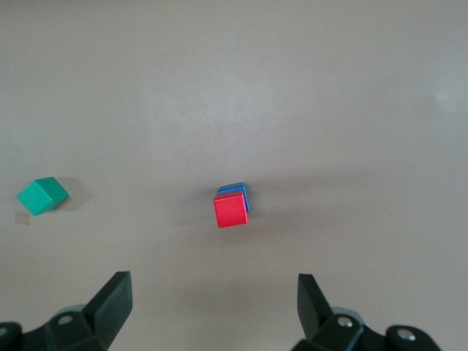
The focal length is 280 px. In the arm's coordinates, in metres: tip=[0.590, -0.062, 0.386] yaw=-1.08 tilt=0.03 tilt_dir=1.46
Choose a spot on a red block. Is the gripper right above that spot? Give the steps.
Red block: at (229, 204)
Going straight down, the gripper lands at: (231, 194)
Gap right in the image ≈ -0.004 m
Gap up in the image ≈ -0.015 m
Image right, in the arm's axes = (cos(yaw), sin(yaw)) = (cos(-1.08), sin(-1.08)) = (0.471, -0.882)
Image up, in the arm's axes = (-sin(yaw), cos(yaw)) = (0.882, 0.471)
Move = gap right × image right + gap up × image up = -0.004 × (0.471, -0.882) + (-0.015) × (0.882, 0.471) = (-0.015, -0.004) m
Target = tip + move = (0.590, -0.062) + (-0.015, -0.004) = (0.575, -0.066) m
Length of the move = √((-0.015)² + (-0.004)²) = 0.016 m
Lined up (within 0.02 m)? 0.016 < 0.02, so yes
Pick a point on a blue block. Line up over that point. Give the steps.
Blue block: at (239, 186)
Going straight down, the gripper lands at: (231, 194)
Gap right in the image ≈ 0.013 m
Gap up in the image ≈ 0.007 m
Image right, in the arm's axes = (cos(yaw), sin(yaw)) = (cos(-1.08), sin(-1.08)) = (0.471, -0.882)
Image up, in the arm's axes = (-sin(yaw), cos(yaw)) = (0.882, 0.471)
Move = gap right × image right + gap up × image up = 0.013 × (0.471, -0.882) + 0.007 × (0.882, 0.471) = (0.012, -0.008) m
Target = tip + move = (0.590, -0.062) + (0.012, -0.008) = (0.602, -0.070) m
Length of the move = √(0.012² + (-0.008)²) = 0.014 m
Lined up already (within 0.02 m)? 0.014 < 0.02, so yes
